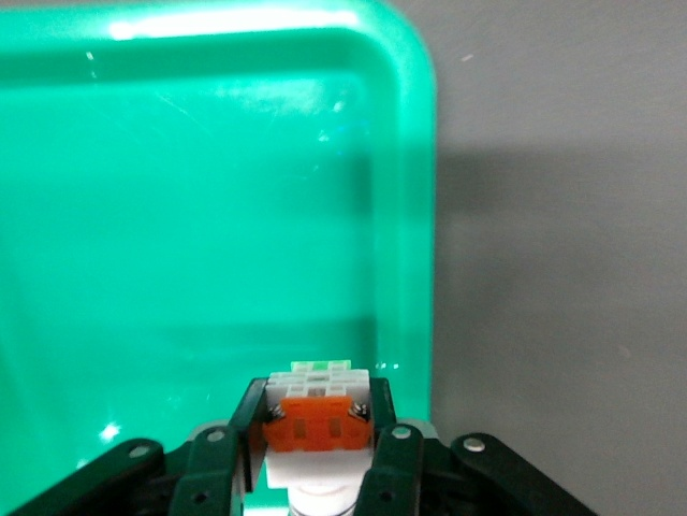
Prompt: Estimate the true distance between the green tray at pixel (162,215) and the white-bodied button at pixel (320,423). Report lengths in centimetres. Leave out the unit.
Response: 13.5

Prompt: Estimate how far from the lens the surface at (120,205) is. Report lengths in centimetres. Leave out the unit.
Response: 20.9

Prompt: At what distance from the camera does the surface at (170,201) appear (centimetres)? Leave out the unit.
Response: 20.8

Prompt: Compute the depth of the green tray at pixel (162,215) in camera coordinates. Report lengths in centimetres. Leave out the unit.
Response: 21.0

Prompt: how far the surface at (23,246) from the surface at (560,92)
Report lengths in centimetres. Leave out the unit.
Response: 27.8

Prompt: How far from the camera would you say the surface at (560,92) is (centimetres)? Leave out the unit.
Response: 18.5

